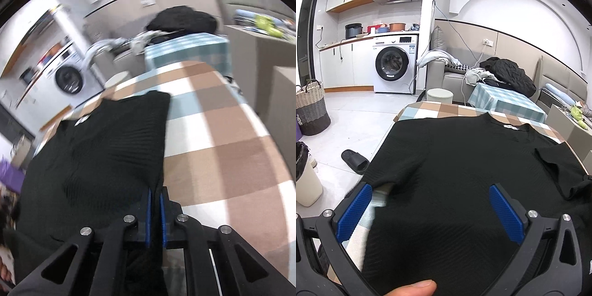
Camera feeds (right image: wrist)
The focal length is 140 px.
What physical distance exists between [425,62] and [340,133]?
5.000 feet

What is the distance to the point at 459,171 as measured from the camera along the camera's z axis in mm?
316

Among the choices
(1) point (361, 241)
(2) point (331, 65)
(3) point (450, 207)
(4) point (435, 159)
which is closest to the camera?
(1) point (361, 241)

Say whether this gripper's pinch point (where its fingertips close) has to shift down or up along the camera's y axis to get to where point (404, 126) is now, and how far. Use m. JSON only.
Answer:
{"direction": "up", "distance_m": 0.100}

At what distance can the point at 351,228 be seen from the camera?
6.8 cm

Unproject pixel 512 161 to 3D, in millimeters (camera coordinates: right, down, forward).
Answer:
(199, 38, 371)

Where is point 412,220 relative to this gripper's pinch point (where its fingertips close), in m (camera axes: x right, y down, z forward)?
(-0.034, 0.084, 0.071)

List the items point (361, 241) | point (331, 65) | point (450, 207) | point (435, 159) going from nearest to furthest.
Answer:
point (361, 241) < point (450, 207) < point (435, 159) < point (331, 65)

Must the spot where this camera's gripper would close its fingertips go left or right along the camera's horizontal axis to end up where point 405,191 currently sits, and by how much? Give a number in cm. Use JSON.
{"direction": "left", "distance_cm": 5.7}

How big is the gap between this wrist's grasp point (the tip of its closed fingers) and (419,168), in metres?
0.177

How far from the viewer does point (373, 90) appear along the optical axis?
7.559 feet

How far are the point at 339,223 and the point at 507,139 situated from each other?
0.495 meters

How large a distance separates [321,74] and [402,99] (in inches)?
80.92

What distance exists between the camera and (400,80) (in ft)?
6.913

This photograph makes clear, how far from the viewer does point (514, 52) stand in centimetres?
232.1

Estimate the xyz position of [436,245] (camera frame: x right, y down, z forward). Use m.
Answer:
(-0.008, 0.146, 0.174)

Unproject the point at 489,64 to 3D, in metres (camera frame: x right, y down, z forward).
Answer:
(0.841, -1.462, 2.075)

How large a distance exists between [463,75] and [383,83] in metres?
1.371

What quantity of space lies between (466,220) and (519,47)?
11.633ft

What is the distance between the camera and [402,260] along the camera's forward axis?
0.485 feet

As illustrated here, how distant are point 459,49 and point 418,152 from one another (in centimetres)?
290.8

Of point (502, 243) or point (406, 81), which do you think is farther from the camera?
point (406, 81)

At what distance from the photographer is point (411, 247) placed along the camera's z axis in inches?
6.55

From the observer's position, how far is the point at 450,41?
89.34 inches

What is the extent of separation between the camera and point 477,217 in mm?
226

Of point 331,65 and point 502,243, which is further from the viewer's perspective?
point 331,65

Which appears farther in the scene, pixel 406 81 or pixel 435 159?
pixel 406 81
